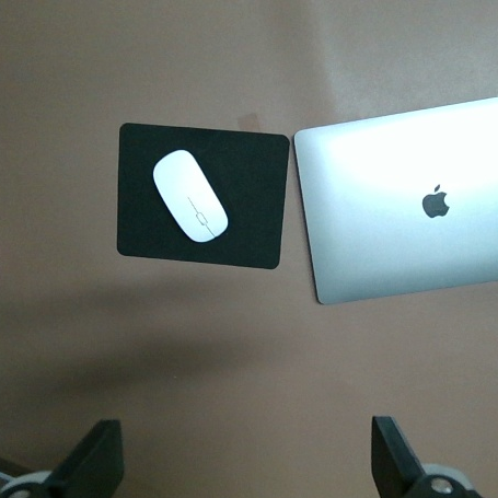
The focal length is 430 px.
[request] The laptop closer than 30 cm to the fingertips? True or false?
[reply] false
